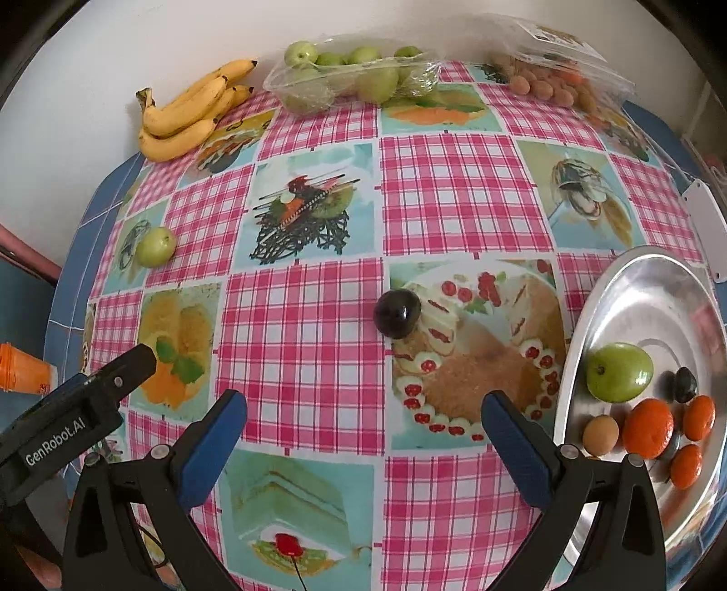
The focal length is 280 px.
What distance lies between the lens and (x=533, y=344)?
0.14 m

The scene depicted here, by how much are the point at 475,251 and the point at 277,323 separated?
140 millimetres

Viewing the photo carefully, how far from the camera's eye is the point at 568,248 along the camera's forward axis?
156 mm

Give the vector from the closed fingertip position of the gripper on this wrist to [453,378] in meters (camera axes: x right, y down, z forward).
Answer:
(0.051, 0.001, 0.021)

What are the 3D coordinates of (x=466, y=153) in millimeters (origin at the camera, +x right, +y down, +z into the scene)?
(87, -132, 193)

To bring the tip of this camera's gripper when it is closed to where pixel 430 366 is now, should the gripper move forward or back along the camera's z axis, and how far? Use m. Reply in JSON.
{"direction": "forward", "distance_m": 0.026}

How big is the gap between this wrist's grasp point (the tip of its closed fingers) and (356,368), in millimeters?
35

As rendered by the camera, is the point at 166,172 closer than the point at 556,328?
No

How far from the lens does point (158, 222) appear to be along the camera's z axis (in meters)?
0.25

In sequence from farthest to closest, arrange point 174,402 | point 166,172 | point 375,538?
point 166,172 > point 174,402 > point 375,538

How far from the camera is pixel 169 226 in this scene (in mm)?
243

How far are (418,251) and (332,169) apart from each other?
0.11 meters

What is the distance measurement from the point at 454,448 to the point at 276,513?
12.2cm

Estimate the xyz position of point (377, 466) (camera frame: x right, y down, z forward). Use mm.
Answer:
(9, 89, 143)

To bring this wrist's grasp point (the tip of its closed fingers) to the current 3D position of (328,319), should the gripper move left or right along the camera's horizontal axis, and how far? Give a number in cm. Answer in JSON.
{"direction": "left", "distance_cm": 2.3}

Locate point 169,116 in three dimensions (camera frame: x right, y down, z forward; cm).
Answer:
(-26.6, -27.0, 24.2)

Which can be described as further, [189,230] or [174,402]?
[189,230]

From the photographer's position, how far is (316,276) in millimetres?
185

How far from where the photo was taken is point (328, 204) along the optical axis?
7.96 inches

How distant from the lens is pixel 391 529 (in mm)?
128

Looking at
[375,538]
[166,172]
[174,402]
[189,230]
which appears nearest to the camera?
[375,538]

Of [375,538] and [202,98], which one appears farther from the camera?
[202,98]

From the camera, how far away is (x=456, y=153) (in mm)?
195

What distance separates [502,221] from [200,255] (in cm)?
25.0

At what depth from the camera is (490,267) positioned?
16.3 centimetres

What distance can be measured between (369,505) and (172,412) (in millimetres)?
168

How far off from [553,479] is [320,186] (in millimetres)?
234
